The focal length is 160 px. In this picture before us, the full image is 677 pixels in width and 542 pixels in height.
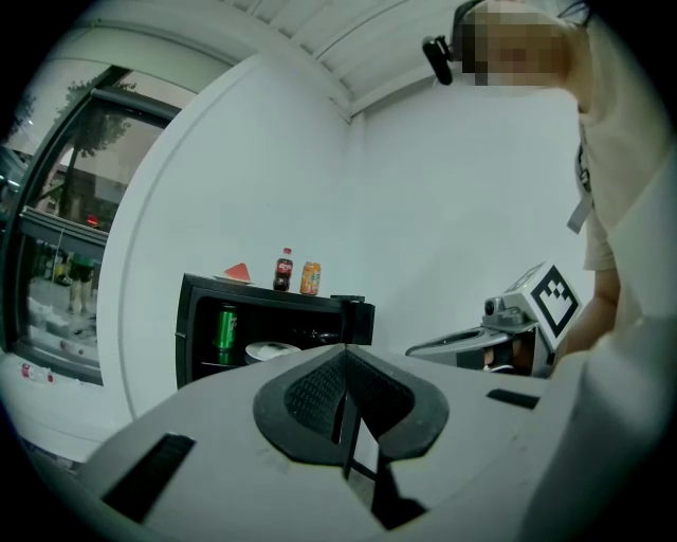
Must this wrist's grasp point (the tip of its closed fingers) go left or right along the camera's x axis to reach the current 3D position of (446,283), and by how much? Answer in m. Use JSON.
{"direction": "right", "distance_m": 0.434}

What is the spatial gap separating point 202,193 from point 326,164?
2.478 ft

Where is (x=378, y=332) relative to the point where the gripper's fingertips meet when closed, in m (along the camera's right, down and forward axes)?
(0.166, 0.255, 0.613)

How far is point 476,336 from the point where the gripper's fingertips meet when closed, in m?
0.14

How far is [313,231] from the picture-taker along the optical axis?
83.2 centimetres

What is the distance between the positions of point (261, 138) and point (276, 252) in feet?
1.98

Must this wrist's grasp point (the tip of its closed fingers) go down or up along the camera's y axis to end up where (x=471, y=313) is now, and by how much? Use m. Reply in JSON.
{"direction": "down", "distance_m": 0.126}

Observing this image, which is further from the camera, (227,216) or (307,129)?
(307,129)

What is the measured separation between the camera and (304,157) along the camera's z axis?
816mm

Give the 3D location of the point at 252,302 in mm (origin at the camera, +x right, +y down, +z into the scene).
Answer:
(-166, 63, 271)

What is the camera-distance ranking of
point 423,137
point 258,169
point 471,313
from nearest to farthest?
point 471,313 → point 258,169 → point 423,137

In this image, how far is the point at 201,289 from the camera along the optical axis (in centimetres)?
22.4

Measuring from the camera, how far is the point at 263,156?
64.1 cm

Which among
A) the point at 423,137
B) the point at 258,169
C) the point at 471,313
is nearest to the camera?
the point at 471,313

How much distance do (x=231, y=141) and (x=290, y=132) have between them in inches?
14.83

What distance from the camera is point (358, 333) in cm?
35.0

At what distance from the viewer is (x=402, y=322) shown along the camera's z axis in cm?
67.2

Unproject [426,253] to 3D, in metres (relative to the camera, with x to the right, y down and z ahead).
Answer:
(0.387, -0.068, 0.676)

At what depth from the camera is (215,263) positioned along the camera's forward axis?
1.637ft

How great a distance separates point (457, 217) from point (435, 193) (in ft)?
0.59

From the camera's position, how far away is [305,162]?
32.32 inches

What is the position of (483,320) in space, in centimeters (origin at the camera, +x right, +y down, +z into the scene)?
(18.0, 6.6, 15.7)

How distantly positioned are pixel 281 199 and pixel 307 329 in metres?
0.61

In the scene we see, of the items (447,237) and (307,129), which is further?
(307,129)

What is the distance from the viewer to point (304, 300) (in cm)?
32.8

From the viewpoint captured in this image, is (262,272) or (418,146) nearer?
(262,272)

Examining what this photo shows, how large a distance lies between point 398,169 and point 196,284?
107.4 cm
